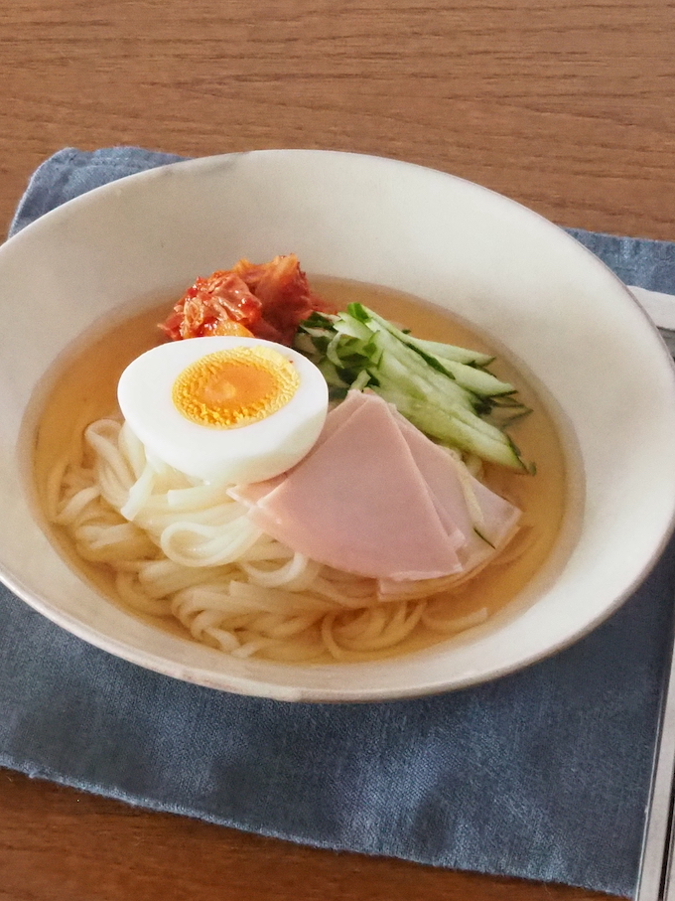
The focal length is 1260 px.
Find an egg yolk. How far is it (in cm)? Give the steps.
Pixel: (235, 386)
Edges: (173, 400), (297, 374)
Span in the image = √((297 − 173)² + (400 − 374)²) = 127 px
Physical span ≈ 3.4 cm
Distance from the camera = focal length × physical span ÷ span in the image = 1260 × 3.4 ÷ 127 = 33.7 cm
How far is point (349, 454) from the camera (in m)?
0.328
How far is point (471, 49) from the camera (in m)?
0.460
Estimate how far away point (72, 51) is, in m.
0.459
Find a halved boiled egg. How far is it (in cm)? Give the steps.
Pixel: (224, 406)
Edges: (117, 396), (324, 414)
Span in the image = √((324 − 117)² + (414 − 396)²) = 208 px
Physical span ≈ 5.4 cm
Distance from the camera = focal length × physical span ÷ span in the image = 1260 × 5.4 ÷ 208 = 32.7 cm
